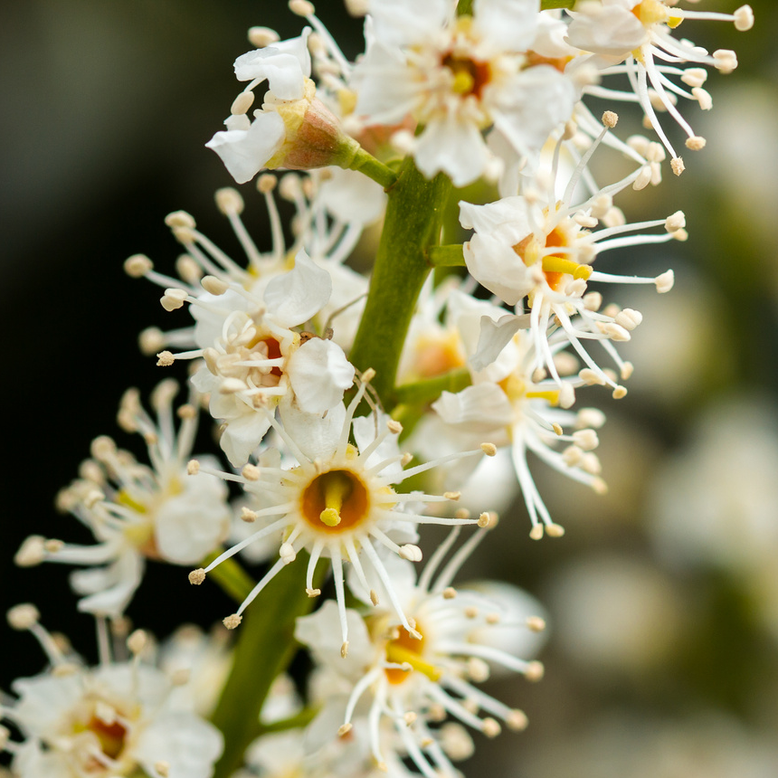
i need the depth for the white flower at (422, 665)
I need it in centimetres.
10.2 cm
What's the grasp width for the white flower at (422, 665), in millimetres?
12 mm
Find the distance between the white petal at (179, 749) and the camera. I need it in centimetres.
9.9 cm
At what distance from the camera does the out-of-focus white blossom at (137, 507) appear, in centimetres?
10.5 cm
